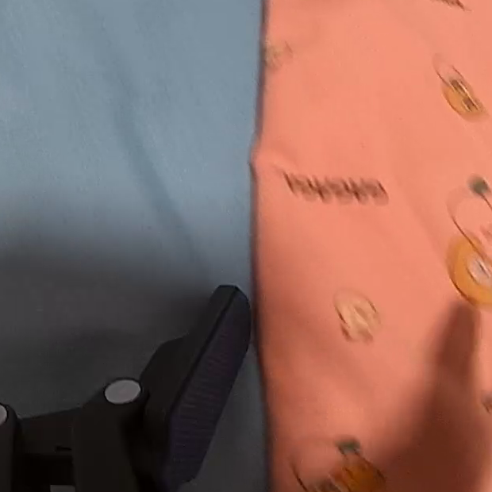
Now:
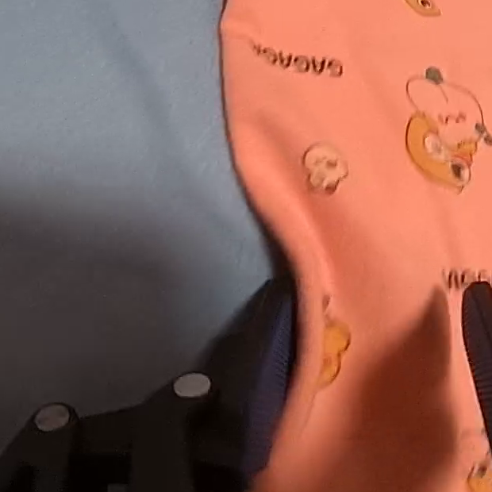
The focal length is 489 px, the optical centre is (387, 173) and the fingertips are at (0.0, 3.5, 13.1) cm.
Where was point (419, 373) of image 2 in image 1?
out of view
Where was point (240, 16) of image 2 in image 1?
[273, 146]
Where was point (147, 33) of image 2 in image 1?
[178, 167]
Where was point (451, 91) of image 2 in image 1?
out of view
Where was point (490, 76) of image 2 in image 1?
out of view
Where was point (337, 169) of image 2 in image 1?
[374, 315]
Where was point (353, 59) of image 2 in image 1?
[394, 180]
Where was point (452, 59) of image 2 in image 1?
out of view
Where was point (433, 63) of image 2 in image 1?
[477, 170]
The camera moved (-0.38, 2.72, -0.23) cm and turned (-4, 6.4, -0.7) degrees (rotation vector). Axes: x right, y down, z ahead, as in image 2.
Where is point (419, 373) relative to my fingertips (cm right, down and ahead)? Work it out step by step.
Match in image 1: out of view, so can't triangulate
Estimated depth ~ 12.1 cm
Right of the camera ~ 0.8 cm
Down from the camera ~ 5.3 cm
From the fingertips = (right, down, depth) - fingertips = (0.8, 5.3, 12.1) - (0.0, 3.5, 13.1) = (0.8, 1.8, -1.0) cm
Is that point where the fingertips would close? maybe
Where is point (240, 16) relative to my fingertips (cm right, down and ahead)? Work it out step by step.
Match in image 1: (273, 146)
Lens distortion: too large to triangulate
Estimated depth ~ 12.9 cm
Right of the camera ~ -4.2 cm
Down from the camera ~ -4.5 cm
From the fingertips = (right, down, depth) - fingertips = (-4.2, -4.5, 12.9) - (0.0, 3.5, 13.1) = (-4.2, -8.0, -0.2) cm
Is that point where the fingertips would close? no
